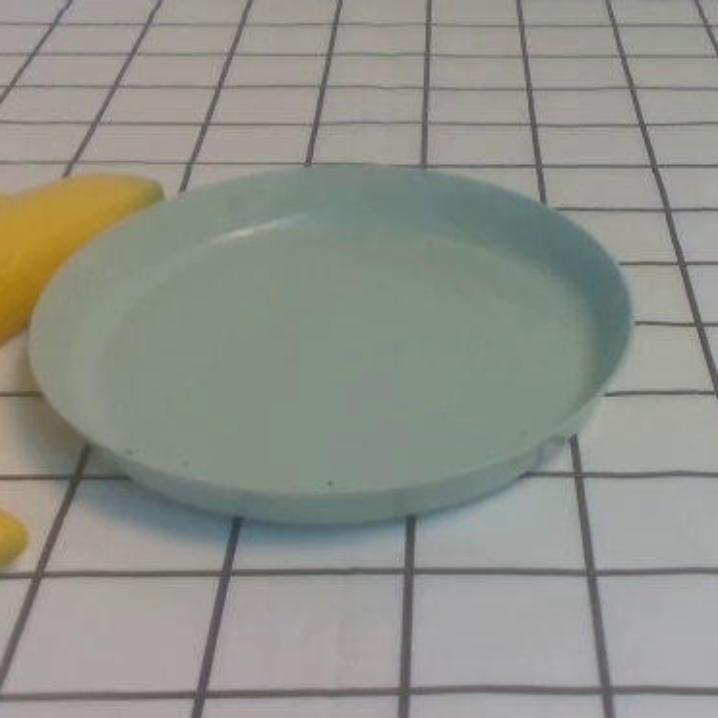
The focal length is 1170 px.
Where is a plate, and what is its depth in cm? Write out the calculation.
Pixel: (302, 343)
Edges: (29, 344), (626, 344)
Size in the image = 626 - 29 = 597 px
True size ≈ 18.5 cm
Depth = focal length × true size / size in the image = 1170 × 18.5 / 597 = 36.3 cm
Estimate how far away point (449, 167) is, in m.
0.504
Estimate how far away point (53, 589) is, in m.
0.307
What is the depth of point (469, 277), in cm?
42.3
